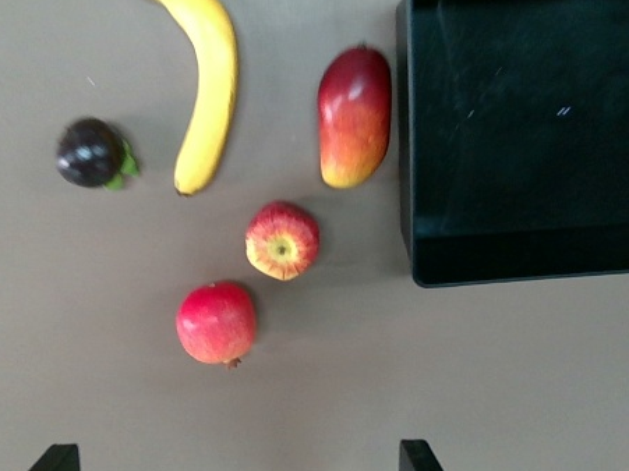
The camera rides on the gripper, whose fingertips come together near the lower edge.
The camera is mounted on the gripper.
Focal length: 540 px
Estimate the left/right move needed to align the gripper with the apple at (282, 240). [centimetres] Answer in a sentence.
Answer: The lateral offset of the apple at (282, 240) from the gripper fingertips is 1.4 cm to the right.
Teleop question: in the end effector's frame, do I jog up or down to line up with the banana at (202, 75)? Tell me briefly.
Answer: Shift up.
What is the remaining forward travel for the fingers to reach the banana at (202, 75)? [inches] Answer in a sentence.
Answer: The axial distance from the jaws to the banana at (202, 75) is 12.3 in.
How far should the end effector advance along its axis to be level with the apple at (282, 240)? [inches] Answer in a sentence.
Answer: The remaining forward travel before the fingers are even with the apple at (282, 240) is 12.7 in.
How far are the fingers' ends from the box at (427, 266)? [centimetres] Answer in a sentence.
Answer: Distance from the claw tips to the box at (427, 266) is estimated at 34.5 cm.
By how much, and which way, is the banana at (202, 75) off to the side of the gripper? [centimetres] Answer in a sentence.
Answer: With respect to the gripper tips, the lateral displacement of the banana at (202, 75) is 5.4 cm to the left.
